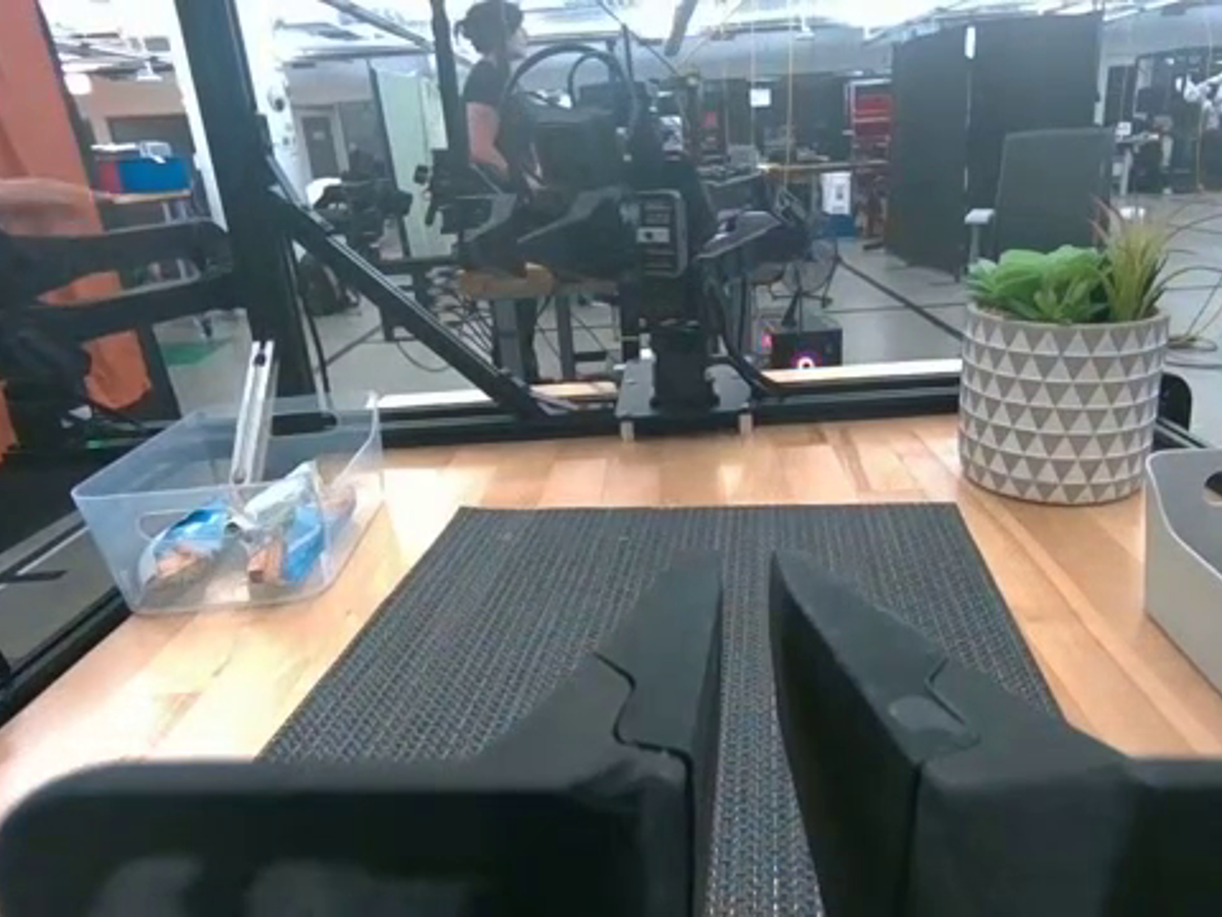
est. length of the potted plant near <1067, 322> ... 17.4 cm.
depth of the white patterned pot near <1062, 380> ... 53.0 cm.
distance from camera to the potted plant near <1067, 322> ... 53.7 cm.
